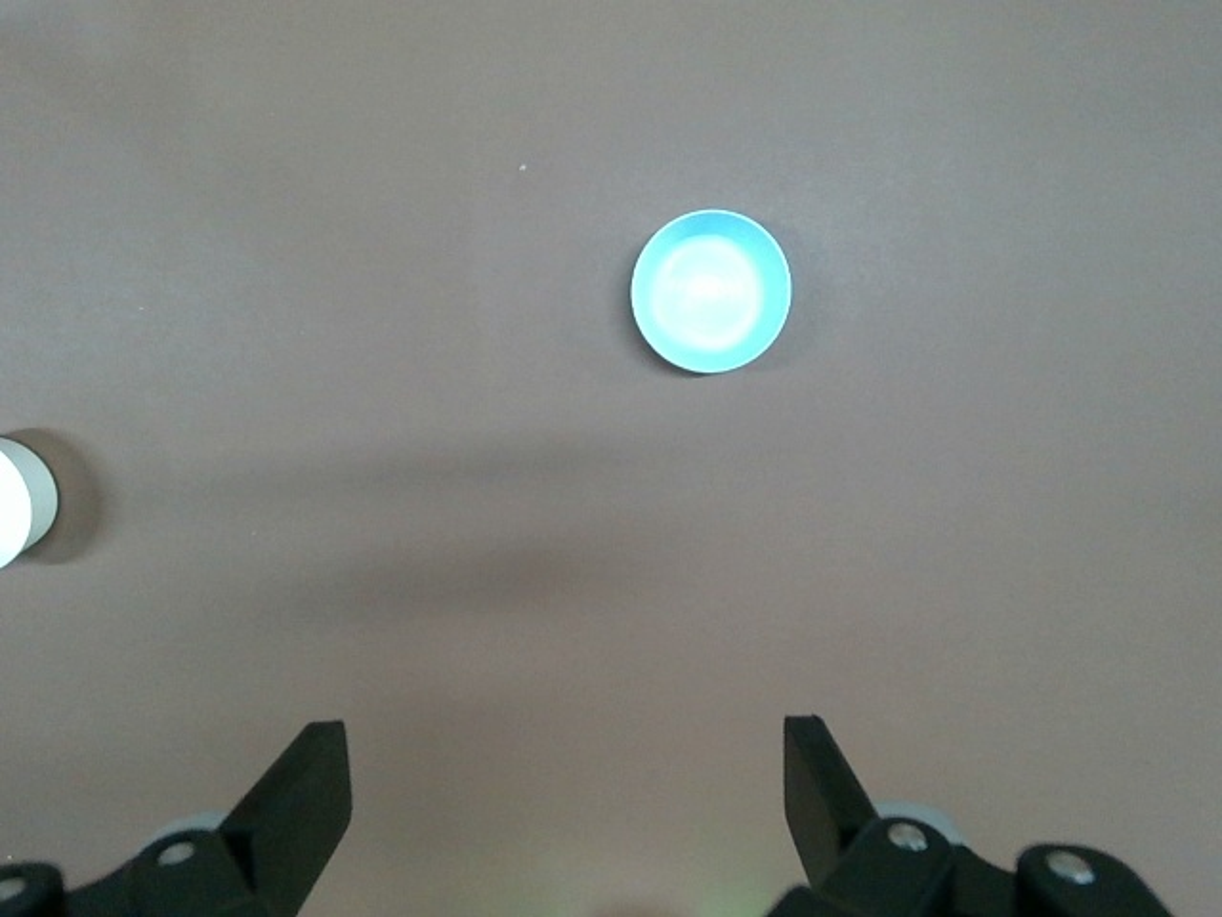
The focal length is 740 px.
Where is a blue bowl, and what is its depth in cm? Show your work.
Location: (711, 277)
Opposite edges: (631, 291), (791, 291)
Size in pixels = 791 - 631 = 160 px
Actual size ≈ 12.4 cm
Depth = focal length × actual size / size in pixels = 740 × 12.4 / 160 = 57.4 cm
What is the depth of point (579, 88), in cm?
57.2
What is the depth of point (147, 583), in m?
0.654
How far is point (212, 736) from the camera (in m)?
0.677
